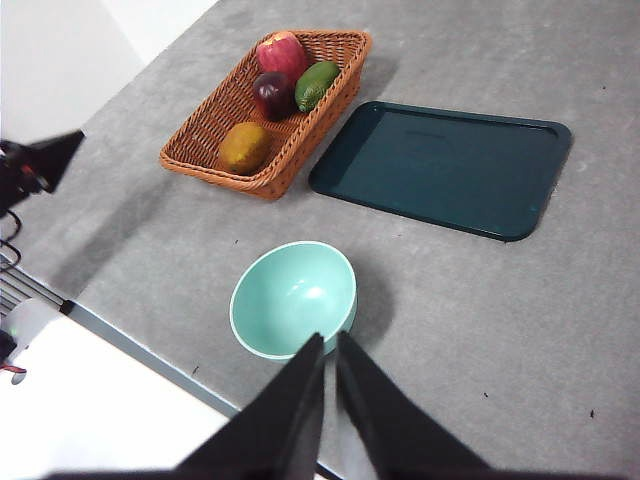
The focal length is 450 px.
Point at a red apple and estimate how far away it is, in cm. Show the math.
Pixel: (278, 54)
Opposite edges: (266, 71), (302, 47)
Apparent size = √((302 - 266)² + (71 - 47)²) = 43 px
Actual size ≈ 6.0 cm
Distance = focal length × actual size / apparent size = 450 × 6.0 / 43 = 62.8 cm
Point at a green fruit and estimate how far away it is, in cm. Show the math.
Pixel: (318, 77)
Opposite edges: (297, 104), (330, 61)
Apparent size = √((330 - 297)² + (104 - 61)²) = 54 px
Actual size ≈ 7.2 cm
Distance = focal length × actual size / apparent size = 450 × 7.2 / 54 = 60.0 cm
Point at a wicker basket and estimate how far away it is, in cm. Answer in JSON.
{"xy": [190, 152], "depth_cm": 61.3}
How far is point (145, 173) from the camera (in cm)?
67.9
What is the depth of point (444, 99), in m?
0.581
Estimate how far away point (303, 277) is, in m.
0.444
